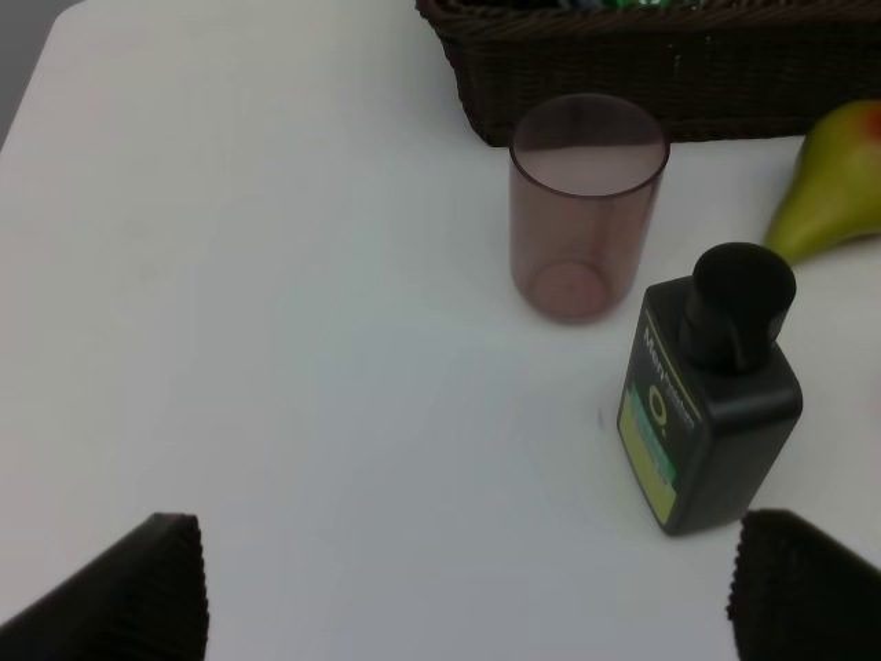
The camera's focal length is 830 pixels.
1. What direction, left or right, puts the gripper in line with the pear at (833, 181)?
right
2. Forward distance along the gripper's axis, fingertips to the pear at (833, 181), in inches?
11.5 in
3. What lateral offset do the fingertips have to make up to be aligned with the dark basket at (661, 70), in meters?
0.107 m right
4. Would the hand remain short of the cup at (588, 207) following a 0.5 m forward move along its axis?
no
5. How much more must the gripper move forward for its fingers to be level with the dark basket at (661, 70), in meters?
0.344 m
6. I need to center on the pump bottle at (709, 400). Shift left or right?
right
